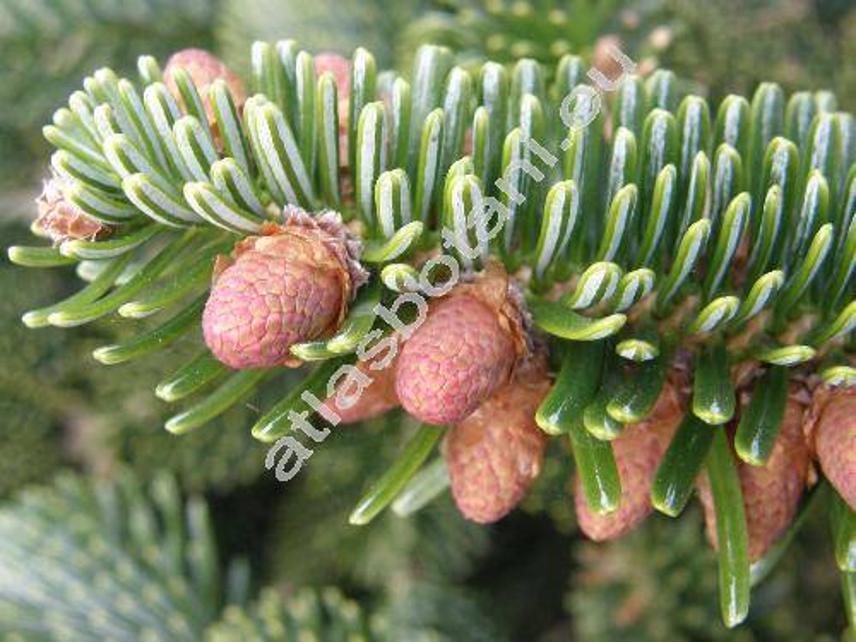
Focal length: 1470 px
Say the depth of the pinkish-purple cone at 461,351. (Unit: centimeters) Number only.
9.2

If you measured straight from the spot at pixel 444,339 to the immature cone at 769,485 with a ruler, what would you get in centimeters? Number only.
2.5

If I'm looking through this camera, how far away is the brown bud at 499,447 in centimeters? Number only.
9.9

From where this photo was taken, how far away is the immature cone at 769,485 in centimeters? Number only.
9.9

